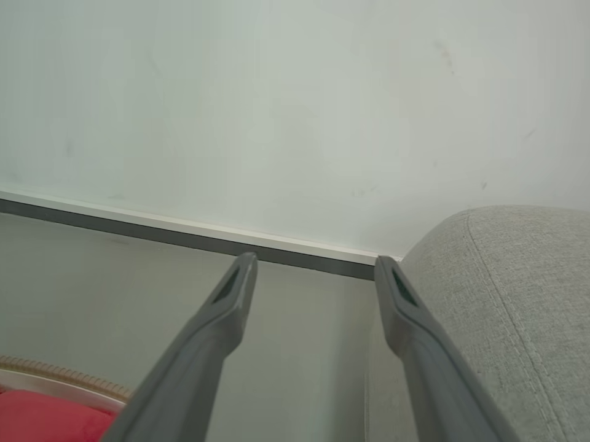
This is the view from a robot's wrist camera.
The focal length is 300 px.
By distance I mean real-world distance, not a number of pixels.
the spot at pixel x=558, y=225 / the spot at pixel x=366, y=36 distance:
34.1cm
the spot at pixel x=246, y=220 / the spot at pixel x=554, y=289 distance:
52.4cm
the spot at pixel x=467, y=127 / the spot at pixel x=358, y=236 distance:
26.5cm
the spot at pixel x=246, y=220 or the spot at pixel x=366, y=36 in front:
The spot at pixel x=366, y=36
